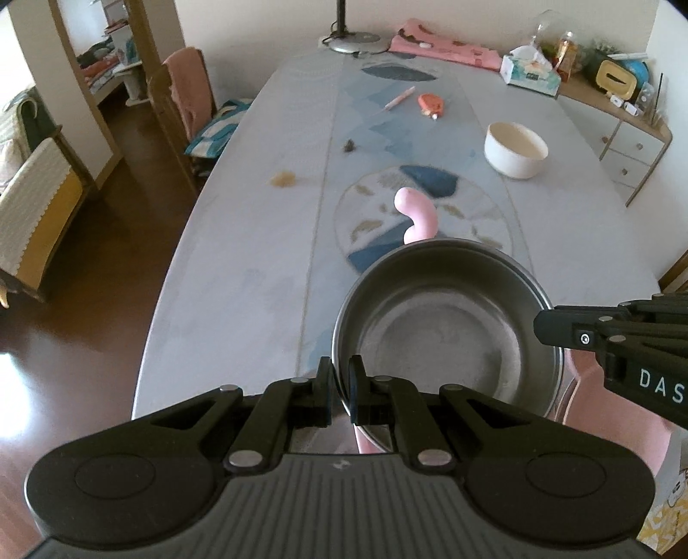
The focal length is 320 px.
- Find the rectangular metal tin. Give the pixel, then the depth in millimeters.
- This photo doesn't show any rectangular metal tin.
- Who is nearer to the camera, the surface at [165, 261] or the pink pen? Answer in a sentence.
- It looks like the pink pen is nearer.
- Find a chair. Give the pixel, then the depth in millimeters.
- [162, 98], 740mm
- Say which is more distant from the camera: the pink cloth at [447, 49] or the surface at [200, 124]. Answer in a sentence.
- The surface at [200, 124] is more distant.
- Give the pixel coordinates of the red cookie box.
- This photo doesn't show any red cookie box.
